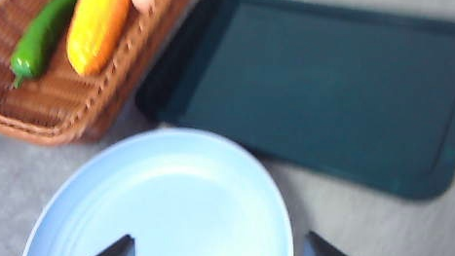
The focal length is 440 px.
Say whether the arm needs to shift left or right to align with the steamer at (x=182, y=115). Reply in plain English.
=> I can't tell, because I don't see any steamer.
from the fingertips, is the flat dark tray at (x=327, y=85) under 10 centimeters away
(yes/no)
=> No
